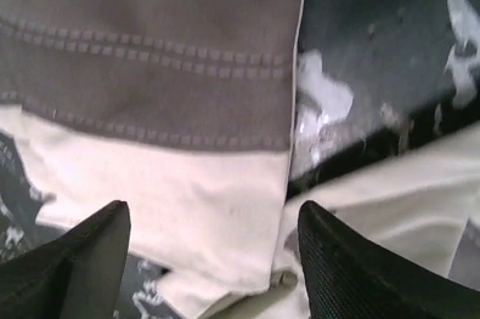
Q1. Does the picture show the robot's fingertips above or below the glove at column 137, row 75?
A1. below

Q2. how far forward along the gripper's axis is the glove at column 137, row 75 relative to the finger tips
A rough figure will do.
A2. approximately 2 inches

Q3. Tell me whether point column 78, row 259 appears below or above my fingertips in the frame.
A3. below

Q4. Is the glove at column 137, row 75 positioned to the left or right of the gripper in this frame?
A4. left

